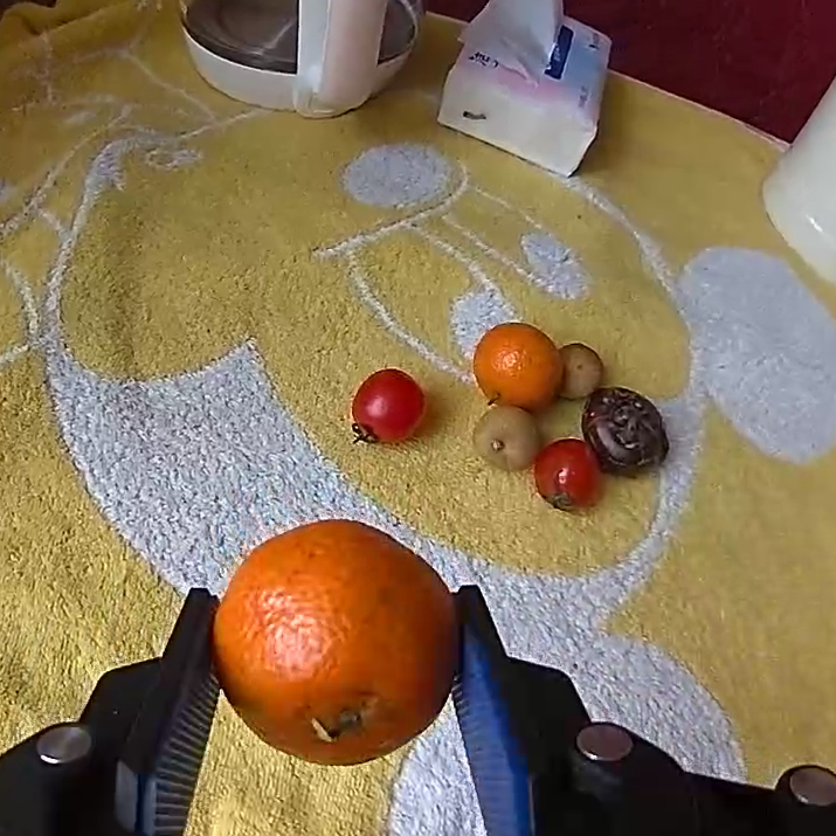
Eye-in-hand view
Would lifting the yellow terry towel near (70, 356) straight up in the picture leave it on the right side of the image? Answer in JSON.
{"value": "no"}

Which image half, right or left, should the arm drop a lid in so it shares a side with the part of the yellow terry towel near (70, 356)? Answer in JSON.
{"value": "left"}

